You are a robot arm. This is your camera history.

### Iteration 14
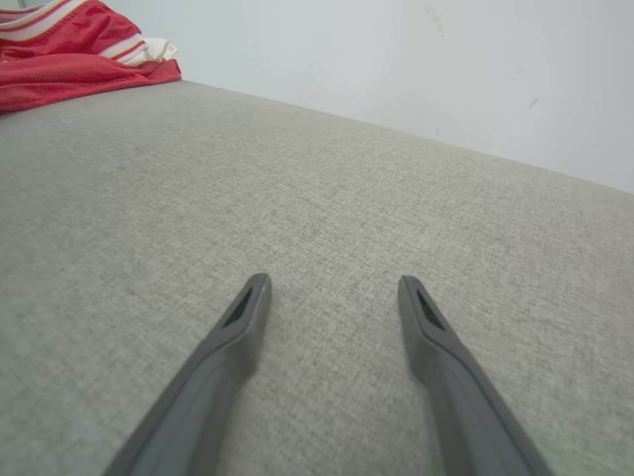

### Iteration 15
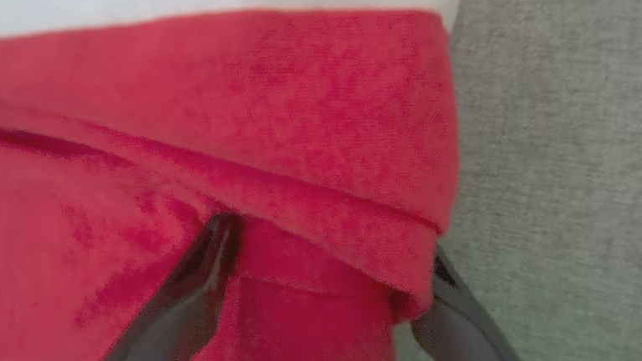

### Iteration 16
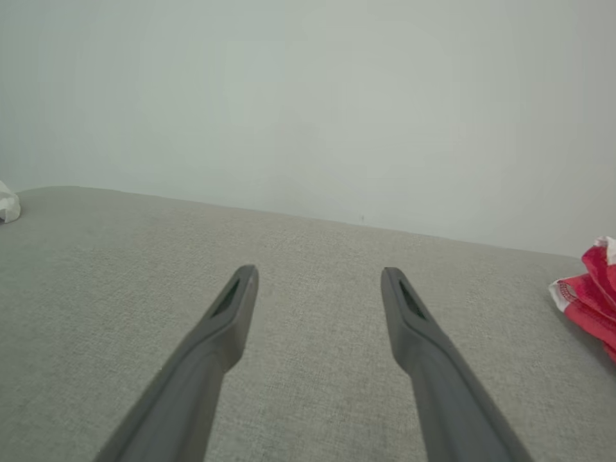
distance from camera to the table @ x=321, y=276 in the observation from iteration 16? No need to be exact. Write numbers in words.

Two hundred ninety-three millimetres

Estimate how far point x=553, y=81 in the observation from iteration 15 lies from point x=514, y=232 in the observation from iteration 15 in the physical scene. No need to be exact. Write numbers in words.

Thirty-nine millimetres

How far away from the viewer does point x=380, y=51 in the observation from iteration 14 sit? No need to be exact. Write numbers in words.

Four hundred eighty-six millimetres

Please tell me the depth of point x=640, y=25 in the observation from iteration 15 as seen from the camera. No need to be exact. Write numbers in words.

Ninety-seven millimetres

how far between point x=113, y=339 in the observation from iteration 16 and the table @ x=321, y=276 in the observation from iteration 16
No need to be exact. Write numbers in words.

One hundred sixty-seven millimetres

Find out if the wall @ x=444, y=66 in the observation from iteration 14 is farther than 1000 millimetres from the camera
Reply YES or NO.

NO

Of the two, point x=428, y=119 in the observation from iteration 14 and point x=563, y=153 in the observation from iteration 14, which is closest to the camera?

Point x=563, y=153 in the observation from iteration 14

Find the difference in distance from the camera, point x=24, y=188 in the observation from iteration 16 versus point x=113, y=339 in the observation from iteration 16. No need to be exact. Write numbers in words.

Seven hundred sixty-seven millimetres

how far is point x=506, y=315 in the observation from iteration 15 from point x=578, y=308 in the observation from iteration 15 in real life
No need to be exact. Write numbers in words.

Sixteen millimetres

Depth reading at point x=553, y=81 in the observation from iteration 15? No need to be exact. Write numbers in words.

One hundred one millimetres

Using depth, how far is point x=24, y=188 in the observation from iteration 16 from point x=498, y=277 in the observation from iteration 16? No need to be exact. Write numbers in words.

One thousand two hundred ninety-one millimetres

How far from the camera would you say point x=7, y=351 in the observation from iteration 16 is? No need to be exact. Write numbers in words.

Two hundred seventeen millimetres

